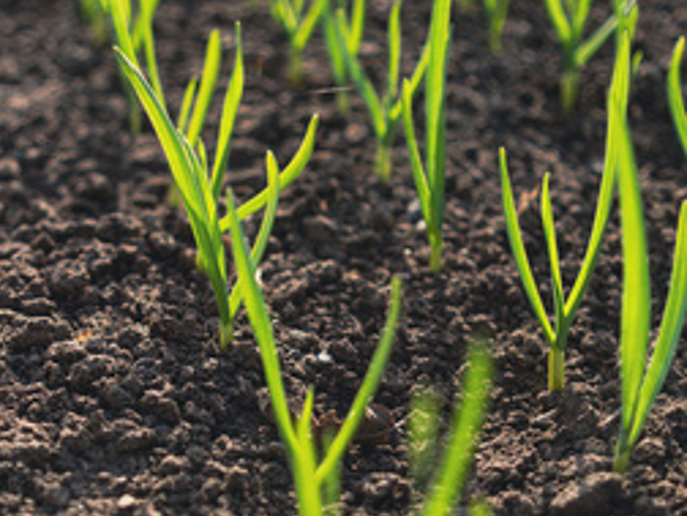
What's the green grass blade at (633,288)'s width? Approximately 10mm.
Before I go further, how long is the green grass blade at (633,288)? Approximately 118mm.
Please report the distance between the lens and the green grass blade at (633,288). Approximately 538mm.
